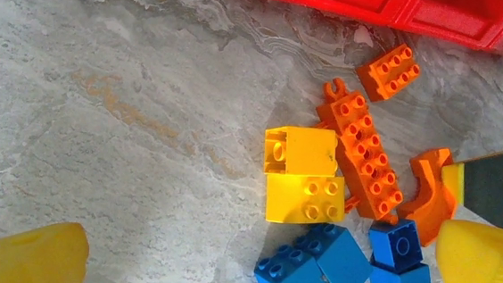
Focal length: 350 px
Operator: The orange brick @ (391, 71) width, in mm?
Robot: 32 millimetres
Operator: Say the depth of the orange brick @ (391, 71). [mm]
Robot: It's about 289 millimetres away.
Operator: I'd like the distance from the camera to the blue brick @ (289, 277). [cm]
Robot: Estimated at 21.1 centimetres.
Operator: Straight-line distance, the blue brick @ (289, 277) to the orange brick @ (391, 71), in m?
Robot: 0.180 metres or so.
